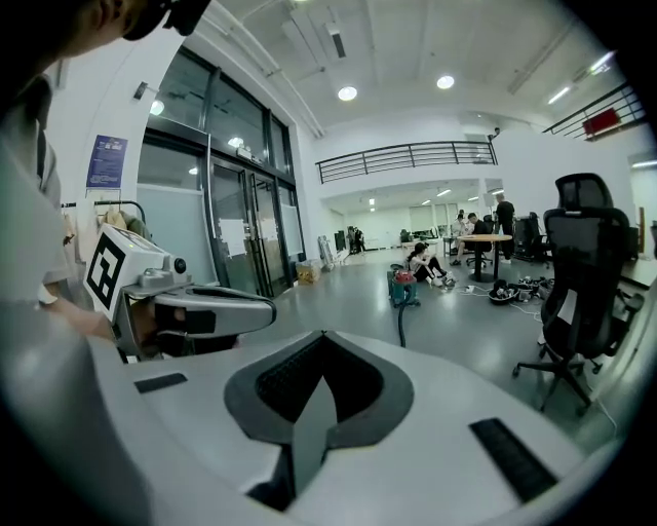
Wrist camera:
* **the point at 439,289 camera range:** 2.2 meters
* **the point at 327,161 camera range:** 5.0 meters
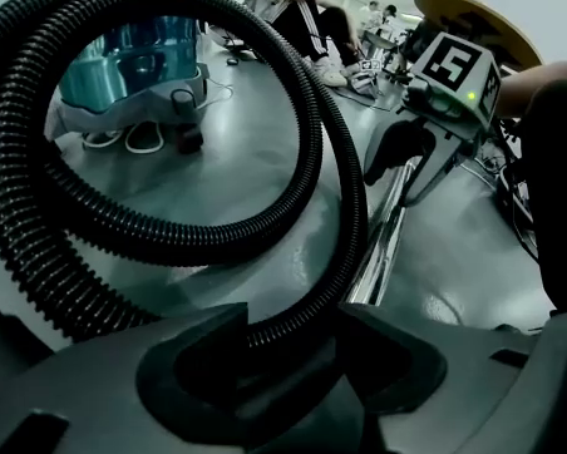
* **the point at 231,151 camera range:** 0.3 meters
* **the point at 132,142 camera range:** 0.3 meters
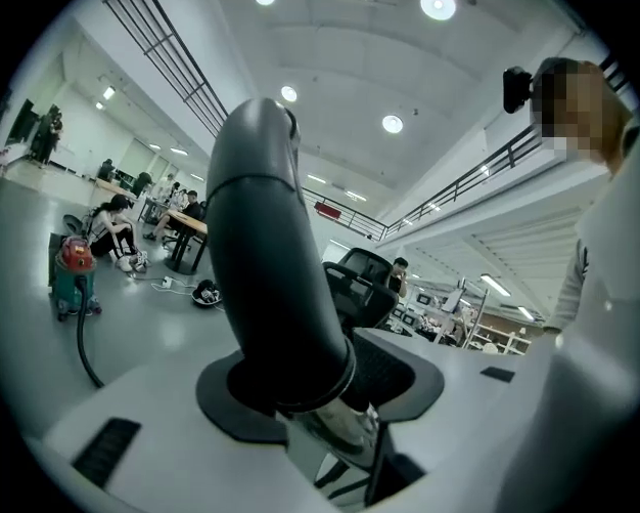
* **the point at 439,166 camera range:** 3.3 meters
* **the point at 433,239 camera range:** 2.5 meters
